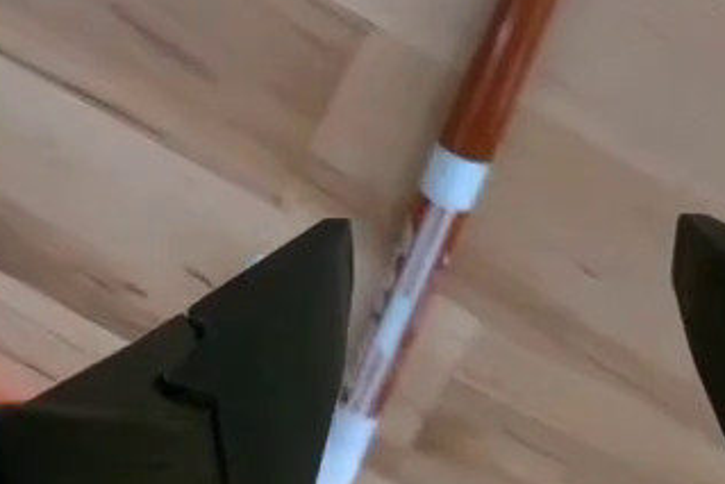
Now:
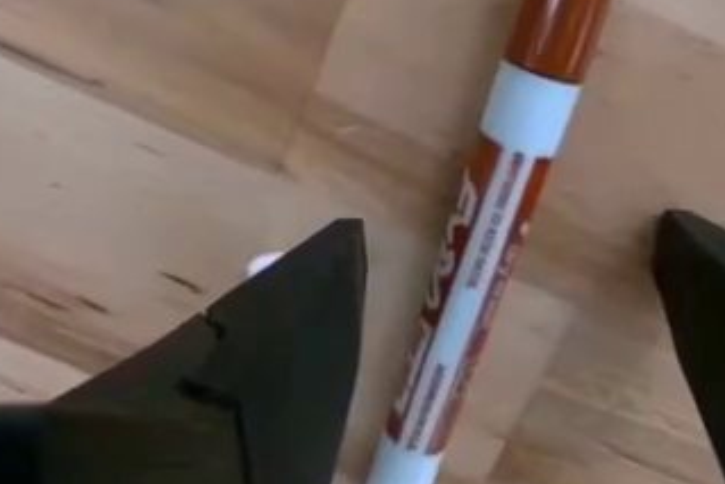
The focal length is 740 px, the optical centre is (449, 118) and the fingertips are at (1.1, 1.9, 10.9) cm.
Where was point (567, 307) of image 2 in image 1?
[474, 319]
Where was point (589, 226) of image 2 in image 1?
[496, 261]
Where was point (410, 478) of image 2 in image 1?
[353, 436]
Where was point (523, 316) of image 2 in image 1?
[444, 323]
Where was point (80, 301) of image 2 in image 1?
[126, 285]
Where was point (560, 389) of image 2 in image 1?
[468, 381]
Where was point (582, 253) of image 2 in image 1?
[489, 281]
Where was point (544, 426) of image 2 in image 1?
[455, 407]
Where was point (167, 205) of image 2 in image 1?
[200, 222]
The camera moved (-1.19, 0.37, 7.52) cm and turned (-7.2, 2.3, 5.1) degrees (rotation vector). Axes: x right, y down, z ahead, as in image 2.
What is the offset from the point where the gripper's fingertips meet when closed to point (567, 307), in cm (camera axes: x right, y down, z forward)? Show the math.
In image 1: (474, 319)
Lens distortion: small
Without the rotation = (474, 319) rotated by (7.2, -2.3, -5.1) degrees = (457, 220)
Disparity in x = 457 - 567 = -110 px
Pixels from centre = 457 - 449 = 8 px
Depth = (focal length · move right - pixels from centre · move ahead) / disparity = (740 · (-1.19) - 8 · 7.52) / (-110) = (-880.6 - 60.16) / (-110) = -940.76 / (-110) = 8.6 cm
Right of the camera = (x - centre x) · depth / focal length = (567 - 449) · 8.6 / 740 = 1.4 cm
Down from the camera = (y - centre y) · depth / focal length = (307 - 118) · 8.6 / 740 = 2.2 cm
From the fingertips = (right, down, depth) - fingertips = (1.4, 2.2, 8.6) - (1.1, 1.9, 10.9) = (0.3, 0.3, -2.3) cm
Between the fingers? yes
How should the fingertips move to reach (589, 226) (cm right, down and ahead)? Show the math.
In image 1: (496, 261)
Lens distortion: small
Without the rotation = (496, 261) rotated by (7.2, -2.3, -5.1) degrees = (474, 163)
Disparity in x = 474 - 589 = -115 px
Pixels from centre = 474 - 449 = 25 px
Depth = (focal length · move right - pixels from centre · move ahead) / disparity = (740 · (-1.19) - 25 · 7.52) / (-115) = (-880.6 - 188) / (-115) = -1068.6 / (-115) = 9.3 cm
Right of the camera = (x - centre x) · depth / focal length = (589 - 449) · 9.3 / 740 = 1.8 cm
Down from the camera = (y - centre y) · depth / focal length = (226 - 118) · 9.3 / 740 = 1.4 cm
From the fingertips = (right, down, depth) - fingertips = (1.8, 1.4, 9.3) - (1.1, 1.9, 10.9) = (0.7, -0.5, -1.6) cm
Between the fingers? maybe
